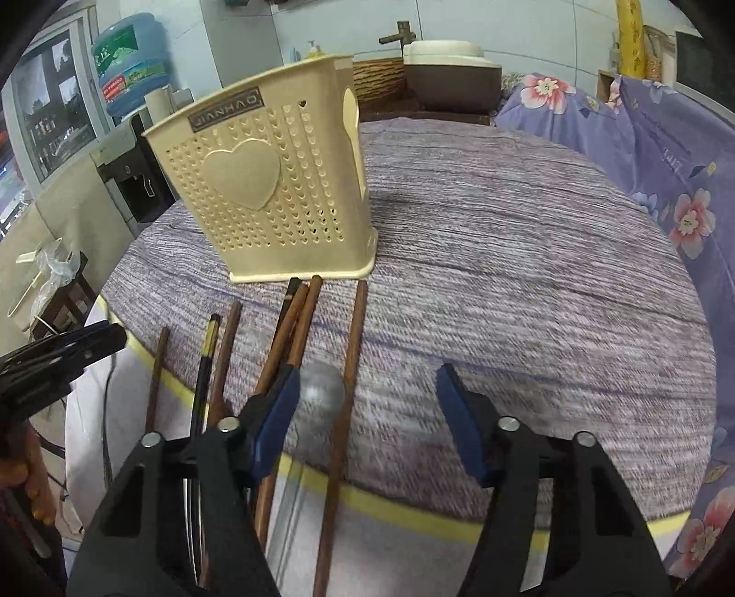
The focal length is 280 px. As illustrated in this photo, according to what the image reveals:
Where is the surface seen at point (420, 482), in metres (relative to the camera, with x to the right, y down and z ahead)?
(0.025, 0.091, 0.115)

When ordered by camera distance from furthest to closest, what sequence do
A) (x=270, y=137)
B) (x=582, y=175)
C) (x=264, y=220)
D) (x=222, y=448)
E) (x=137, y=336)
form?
1. (x=582, y=175)
2. (x=137, y=336)
3. (x=264, y=220)
4. (x=270, y=137)
5. (x=222, y=448)

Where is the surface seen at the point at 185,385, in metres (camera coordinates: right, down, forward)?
(-0.136, 0.066, 0.171)

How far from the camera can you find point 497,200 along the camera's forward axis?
0.834ft

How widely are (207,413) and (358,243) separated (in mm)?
158

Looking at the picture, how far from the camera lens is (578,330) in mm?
149

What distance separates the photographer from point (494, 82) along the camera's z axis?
451mm

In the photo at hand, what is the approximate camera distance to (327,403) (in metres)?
0.147

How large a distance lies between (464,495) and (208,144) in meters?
0.238

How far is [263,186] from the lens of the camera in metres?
0.156

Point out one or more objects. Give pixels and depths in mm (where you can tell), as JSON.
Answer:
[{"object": "chopsticks", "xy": [348, 367], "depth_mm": 162}, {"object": "floral sheet", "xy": [665, 160]}, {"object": "purple woven cloth", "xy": [528, 285], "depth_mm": 181}]

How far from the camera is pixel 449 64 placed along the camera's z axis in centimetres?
42.8

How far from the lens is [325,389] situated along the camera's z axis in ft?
0.483

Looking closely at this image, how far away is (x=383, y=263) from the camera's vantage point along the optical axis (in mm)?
219

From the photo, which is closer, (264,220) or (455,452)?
(455,452)

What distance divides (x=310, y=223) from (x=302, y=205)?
0.015m

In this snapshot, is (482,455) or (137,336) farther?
(137,336)

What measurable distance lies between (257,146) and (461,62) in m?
0.561
